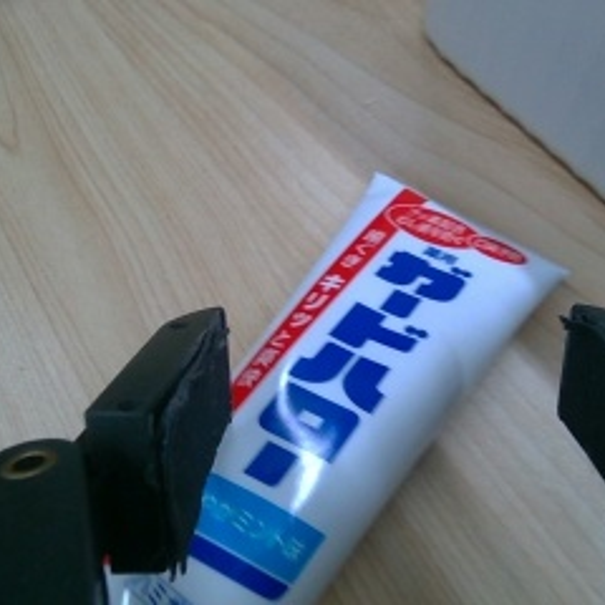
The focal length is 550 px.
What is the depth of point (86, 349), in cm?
15.1
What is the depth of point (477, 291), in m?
0.135
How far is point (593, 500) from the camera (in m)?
0.133
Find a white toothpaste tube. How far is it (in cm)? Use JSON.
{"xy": [414, 298], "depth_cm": 13.1}
